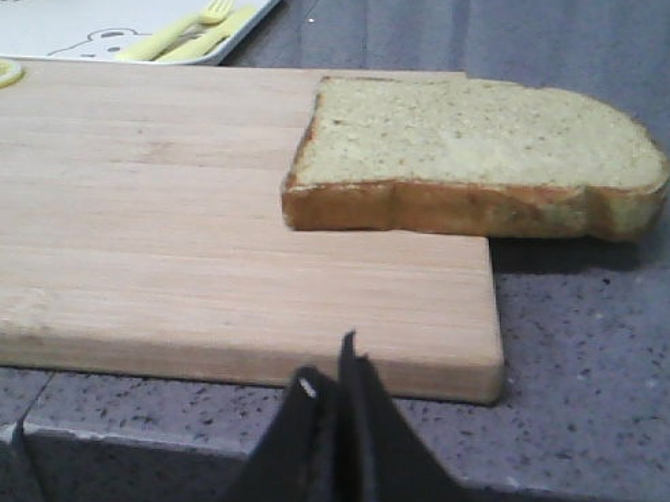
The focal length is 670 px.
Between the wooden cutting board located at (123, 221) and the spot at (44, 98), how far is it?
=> Approximately 14.7 centimetres.
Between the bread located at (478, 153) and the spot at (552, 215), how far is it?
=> Approximately 4.1 centimetres.
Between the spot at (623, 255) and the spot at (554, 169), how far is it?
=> Approximately 4.5 centimetres.
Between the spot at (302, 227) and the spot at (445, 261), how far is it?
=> Approximately 5.3 centimetres.
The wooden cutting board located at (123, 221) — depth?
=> Approximately 25.0 centimetres.
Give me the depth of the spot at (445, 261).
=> Approximately 22.9 centimetres.
